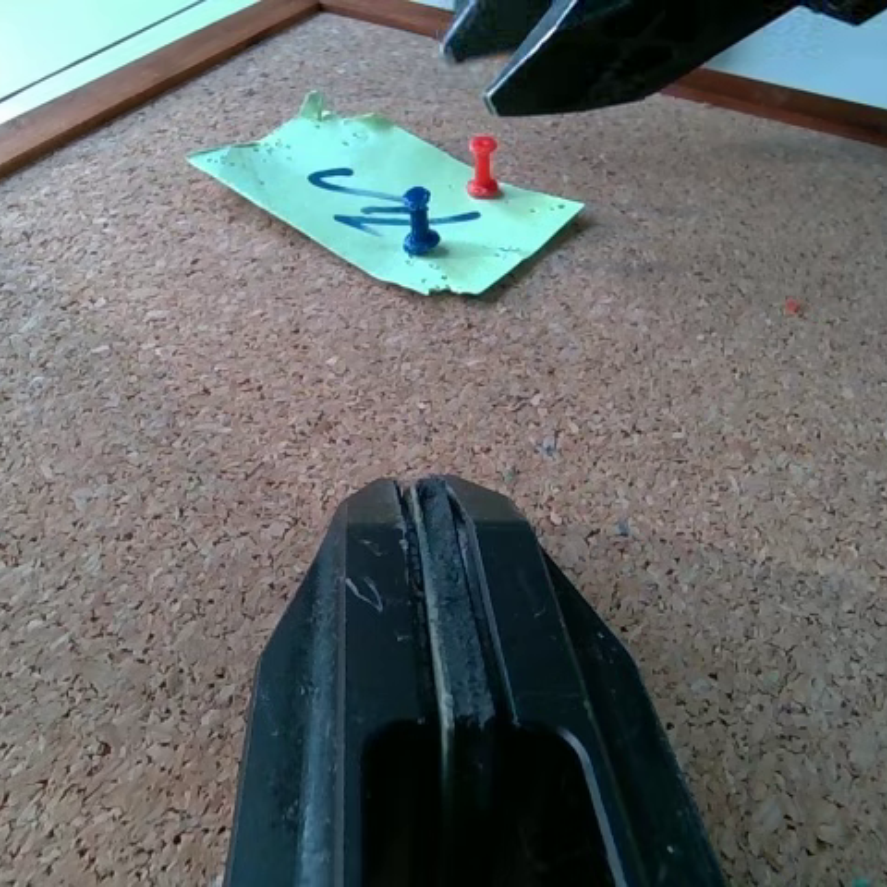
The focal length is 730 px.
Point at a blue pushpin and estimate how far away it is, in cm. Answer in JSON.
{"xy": [420, 241], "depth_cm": 15.5}
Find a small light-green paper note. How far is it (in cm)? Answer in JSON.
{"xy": [268, 170], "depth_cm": 17.8}
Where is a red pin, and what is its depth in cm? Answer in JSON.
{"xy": [483, 185], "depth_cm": 17.2}
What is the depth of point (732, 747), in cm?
8.9
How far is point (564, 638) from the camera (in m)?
0.066
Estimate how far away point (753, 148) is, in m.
0.189
